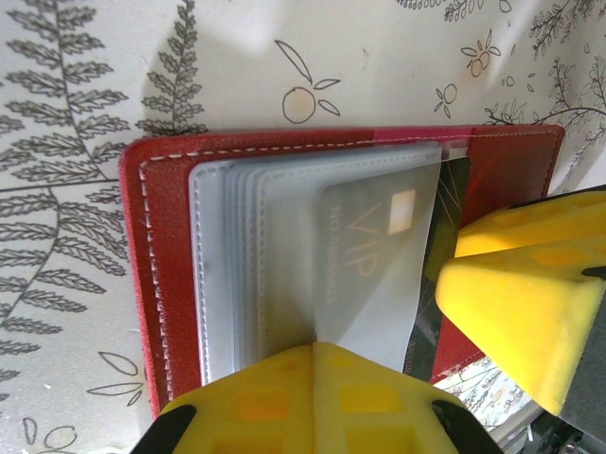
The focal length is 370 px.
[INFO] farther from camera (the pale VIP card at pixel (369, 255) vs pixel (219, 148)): the pale VIP card at pixel (369, 255)
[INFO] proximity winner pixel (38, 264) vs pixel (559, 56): pixel (38, 264)
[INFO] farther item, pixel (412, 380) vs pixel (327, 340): pixel (327, 340)
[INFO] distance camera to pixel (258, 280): 7 centimeters
